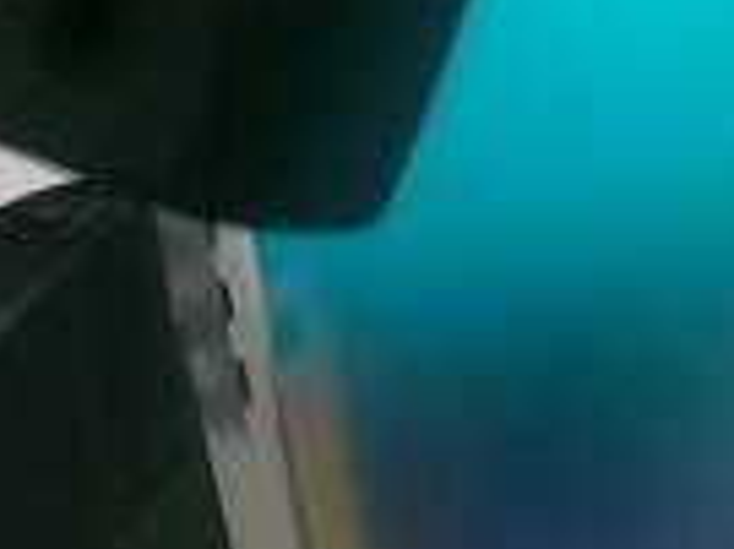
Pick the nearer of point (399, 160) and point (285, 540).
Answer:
Point (399, 160).
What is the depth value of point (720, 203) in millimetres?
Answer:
72 mm.
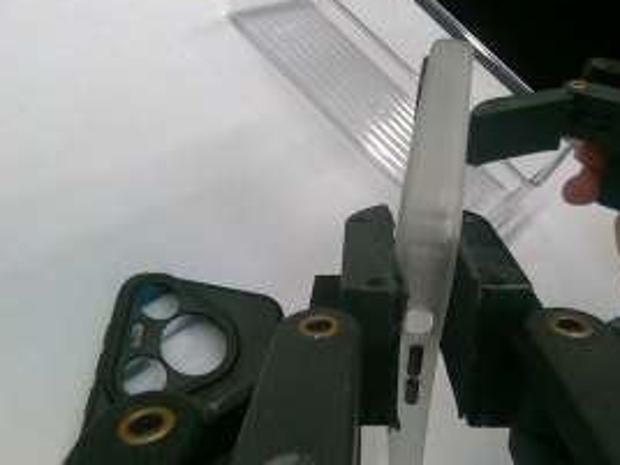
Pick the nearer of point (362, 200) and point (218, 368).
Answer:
Point (218, 368).
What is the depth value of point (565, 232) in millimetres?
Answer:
396 mm.
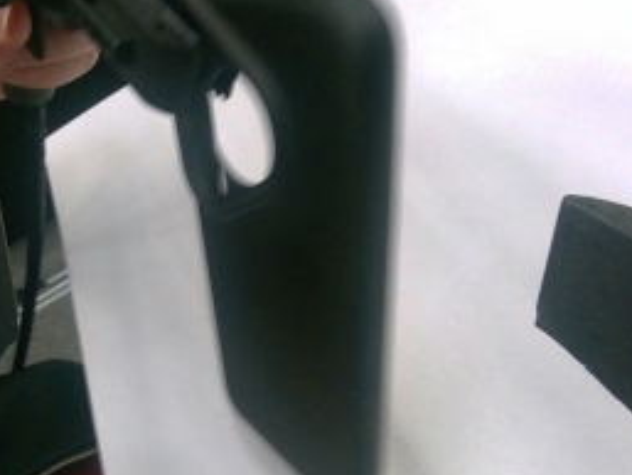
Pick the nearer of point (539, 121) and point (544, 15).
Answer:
Point (539, 121).
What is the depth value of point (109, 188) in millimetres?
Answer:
402 mm.
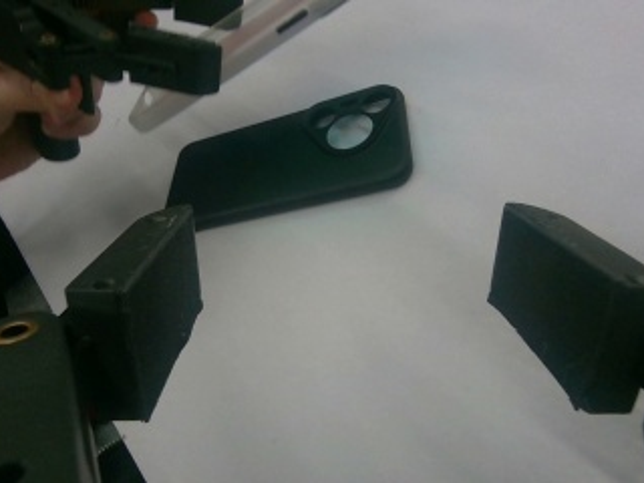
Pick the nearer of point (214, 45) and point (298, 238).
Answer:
Point (214, 45).
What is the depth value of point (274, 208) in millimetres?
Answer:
257 mm.
